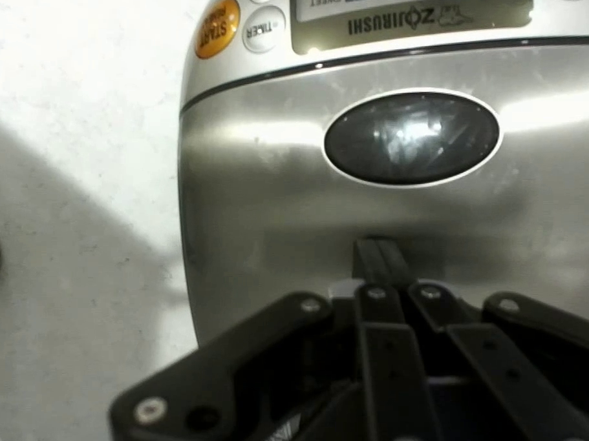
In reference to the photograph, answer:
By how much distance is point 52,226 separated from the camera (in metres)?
0.45

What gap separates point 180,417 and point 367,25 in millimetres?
144

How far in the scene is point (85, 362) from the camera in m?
0.50

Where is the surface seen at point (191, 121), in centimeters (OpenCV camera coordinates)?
(-4.3, -4.1, 19.7)

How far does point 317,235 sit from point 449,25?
88 mm

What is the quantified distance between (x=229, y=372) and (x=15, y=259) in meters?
0.46

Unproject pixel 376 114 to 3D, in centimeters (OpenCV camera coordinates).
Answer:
(2.9, -3.7, 16.7)

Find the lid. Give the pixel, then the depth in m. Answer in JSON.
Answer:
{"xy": [265, 226], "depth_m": 0.189}

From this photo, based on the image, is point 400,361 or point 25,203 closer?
point 400,361

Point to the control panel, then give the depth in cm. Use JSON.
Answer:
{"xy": [420, 23], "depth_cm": 16.7}

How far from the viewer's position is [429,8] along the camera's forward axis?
0.17 m

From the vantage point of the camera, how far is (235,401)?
9.3 cm

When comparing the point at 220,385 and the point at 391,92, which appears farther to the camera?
the point at 391,92

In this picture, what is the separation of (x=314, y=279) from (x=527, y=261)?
78 mm

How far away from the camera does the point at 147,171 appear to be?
0.41 metres

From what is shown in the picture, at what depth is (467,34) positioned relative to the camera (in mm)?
162

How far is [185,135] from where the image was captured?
20.2 centimetres

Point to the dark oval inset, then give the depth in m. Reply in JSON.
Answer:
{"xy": [413, 138], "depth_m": 0.165}

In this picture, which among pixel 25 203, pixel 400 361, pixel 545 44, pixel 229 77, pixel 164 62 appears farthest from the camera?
pixel 25 203

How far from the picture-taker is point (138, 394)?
0.291 feet
